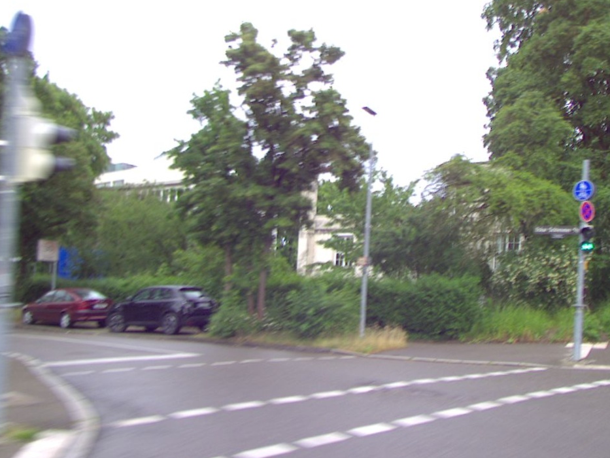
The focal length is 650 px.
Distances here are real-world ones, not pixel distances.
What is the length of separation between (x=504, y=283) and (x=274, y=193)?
8227 mm

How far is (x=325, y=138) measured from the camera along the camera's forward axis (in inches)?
634

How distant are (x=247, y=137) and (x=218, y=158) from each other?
1.42 m

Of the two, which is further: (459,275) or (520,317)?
(459,275)

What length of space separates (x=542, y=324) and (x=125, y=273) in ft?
61.1

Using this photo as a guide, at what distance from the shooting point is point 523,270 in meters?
18.5

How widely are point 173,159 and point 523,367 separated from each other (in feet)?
37.0

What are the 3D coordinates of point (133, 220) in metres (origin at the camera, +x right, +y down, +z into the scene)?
(-8.05, -0.37, 30.64)

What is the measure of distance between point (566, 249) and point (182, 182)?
11782 millimetres

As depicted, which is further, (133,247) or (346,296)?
(133,247)

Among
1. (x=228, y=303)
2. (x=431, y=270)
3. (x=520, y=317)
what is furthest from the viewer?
(x=431, y=270)

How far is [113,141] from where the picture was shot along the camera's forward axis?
64400mm

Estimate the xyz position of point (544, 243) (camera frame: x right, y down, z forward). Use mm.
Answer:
(7180, 431, 19373)

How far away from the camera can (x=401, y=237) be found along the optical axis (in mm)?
20440

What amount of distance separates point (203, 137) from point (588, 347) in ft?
37.5

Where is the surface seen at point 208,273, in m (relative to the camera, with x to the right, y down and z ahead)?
(-3.73, 1.64, 25.03)

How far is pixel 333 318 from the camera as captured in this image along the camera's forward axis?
1659cm

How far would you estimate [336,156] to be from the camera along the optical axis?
53.2 ft

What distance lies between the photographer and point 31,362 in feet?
33.5

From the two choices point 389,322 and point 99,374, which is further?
point 389,322

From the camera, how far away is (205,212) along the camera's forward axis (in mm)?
18875

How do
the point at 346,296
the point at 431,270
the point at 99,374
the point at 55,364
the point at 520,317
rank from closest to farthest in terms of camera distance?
the point at 99,374
the point at 55,364
the point at 520,317
the point at 346,296
the point at 431,270

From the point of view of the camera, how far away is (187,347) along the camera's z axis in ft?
49.3
